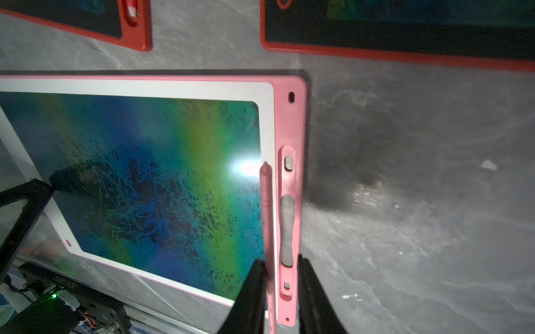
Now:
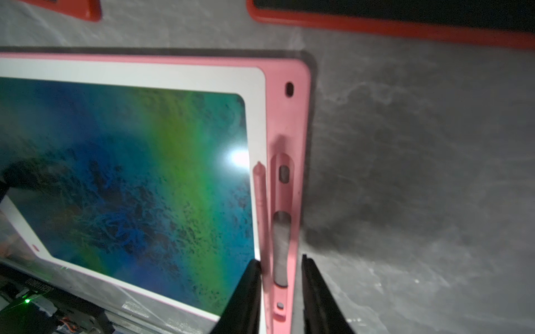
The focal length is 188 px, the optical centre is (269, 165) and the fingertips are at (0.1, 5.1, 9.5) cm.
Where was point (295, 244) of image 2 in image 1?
[298, 225]
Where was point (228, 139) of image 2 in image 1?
[245, 136]
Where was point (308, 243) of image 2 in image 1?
[309, 222]
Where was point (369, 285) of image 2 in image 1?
[362, 259]
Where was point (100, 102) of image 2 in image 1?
[145, 110]
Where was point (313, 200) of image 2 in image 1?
[312, 184]
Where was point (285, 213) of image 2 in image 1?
[290, 196]
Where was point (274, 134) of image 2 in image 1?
[280, 131]
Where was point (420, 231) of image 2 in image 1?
[398, 207]
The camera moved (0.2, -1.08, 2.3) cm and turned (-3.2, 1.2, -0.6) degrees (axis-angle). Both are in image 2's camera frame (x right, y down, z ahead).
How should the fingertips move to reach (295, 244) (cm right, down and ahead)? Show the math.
Same point in image 1: (298, 225)
Lens distortion: small
Corrected for the turn = (298, 225) rotated by (3.2, -1.2, 0.6) degrees = (293, 214)
Parallax in y = 214 − 244 = -30 px
Pixels from centre = 214 − 165 = 49 px
Depth = (focal length × move down − pixels from centre × move ahead) / parallax = (188 × (-1.08) − 49 × 2.3) / (-30) = (-203.04 − 112.7) / (-30) = -315.74 / (-30) = 10.5 cm
Right of the camera ≈ 1.5 cm
Down from the camera ≈ 4.1 cm
From the fingertips = (right, down, depth) − fingertips = (1.5, 4.1, 10.5) − (0.1, 5.1, 9.5) = (1.4, -1.0, 1.0) cm
Between the fingers? maybe
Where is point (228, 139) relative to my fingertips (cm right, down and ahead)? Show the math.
Same point in image 1: (245, 136)
Lens distortion: small
Corrected for the turn = (245, 136) rotated by (3.2, -1.2, 0.6) degrees = (241, 125)
Parallax in y = 125 − 139 = -14 px
Pixels from centre = 125 − 165 = -40 px
Depth = (focal length × move down − pixels from centre × move ahead) / parallax = (188 × (-1.08) − (-40) × 2.3) / (-14) = (-203.04 − (-92)) / (-14) = -111.04 / (-14) = 7.9 cm
Right of the camera = (x − centre x) × depth / focal length = (228 − 269) × 7.9 / 188 = -1.7 cm
Down from the camera = (y − centre y) × depth / focal length = (139 − 165) × 7.9 / 188 = -1.1 cm
From the fingertips = (right, down, depth) − fingertips = (-1.7, -1.1, 7.9) − (0.1, 5.1, 9.5) = (-1.8, -6.2, -1.6) cm
Between the fingers? no
